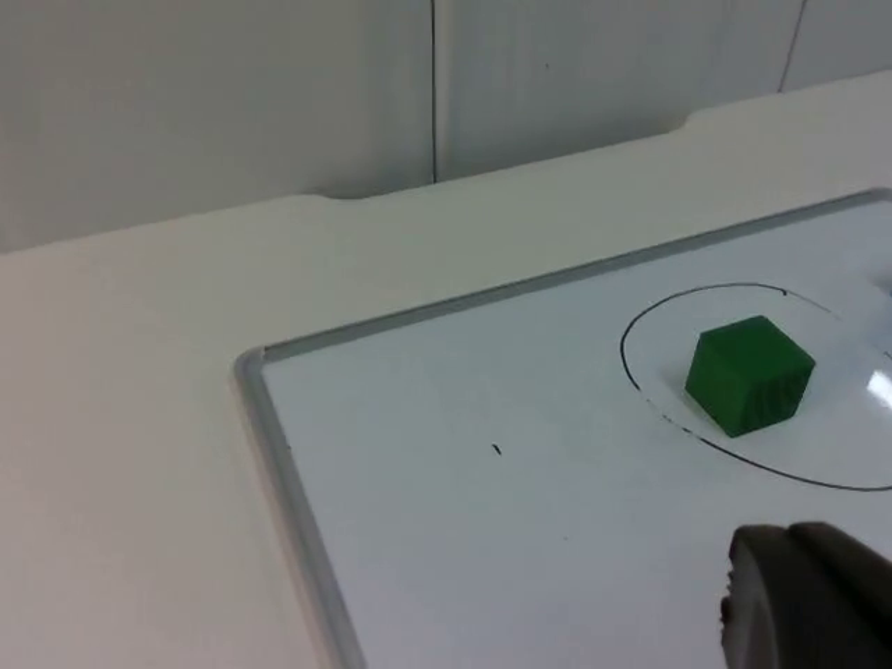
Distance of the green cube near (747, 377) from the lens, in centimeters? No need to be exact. About 51 cm
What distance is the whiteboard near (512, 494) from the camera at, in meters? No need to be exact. About 0.51 m
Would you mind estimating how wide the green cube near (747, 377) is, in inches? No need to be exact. About 3 in
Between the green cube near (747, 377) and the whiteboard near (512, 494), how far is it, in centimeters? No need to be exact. About 16 cm
